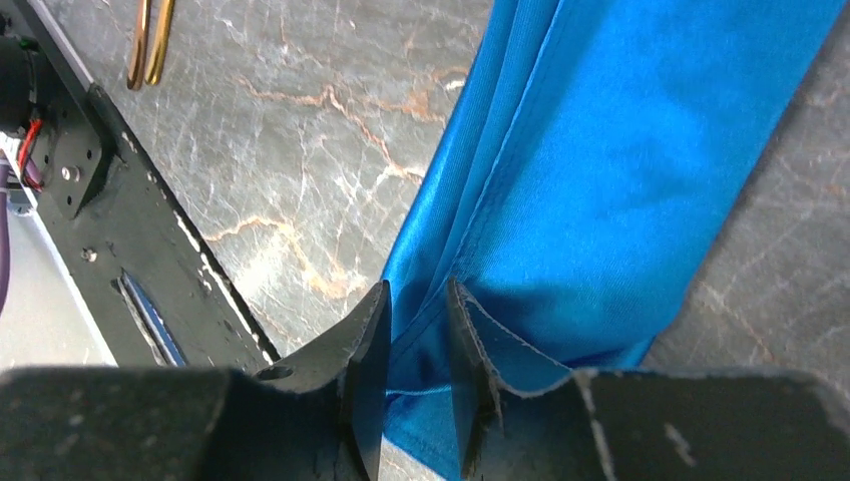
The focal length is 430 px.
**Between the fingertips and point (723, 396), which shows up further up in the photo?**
the fingertips

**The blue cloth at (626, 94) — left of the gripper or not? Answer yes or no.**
no

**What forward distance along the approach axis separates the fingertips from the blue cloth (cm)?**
3.3

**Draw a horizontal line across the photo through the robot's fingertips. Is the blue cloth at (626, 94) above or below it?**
above

